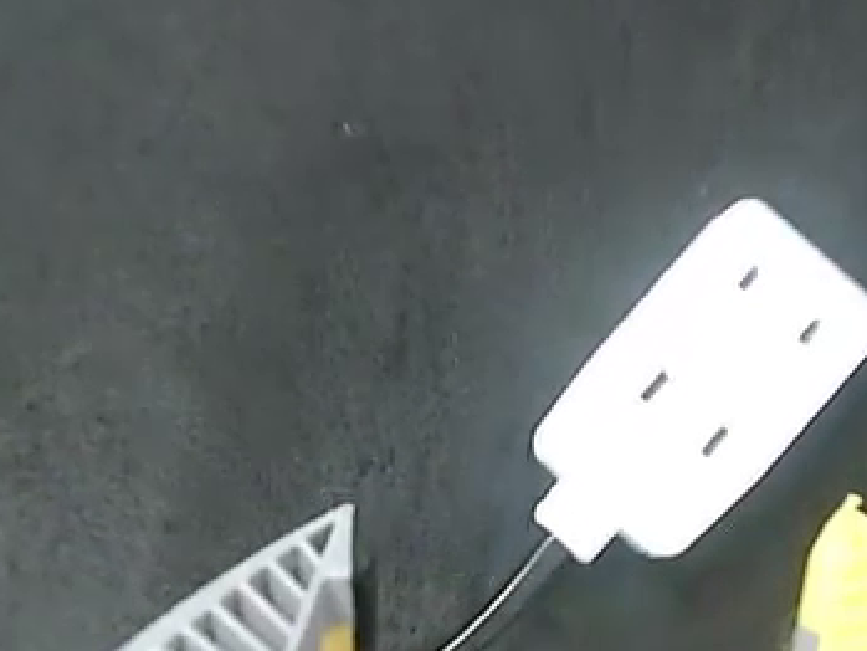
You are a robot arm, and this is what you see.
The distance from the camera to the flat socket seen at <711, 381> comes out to 6.5 in.
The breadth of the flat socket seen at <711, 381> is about 1.2 in.
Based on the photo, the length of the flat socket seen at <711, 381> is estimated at 2.3 in.
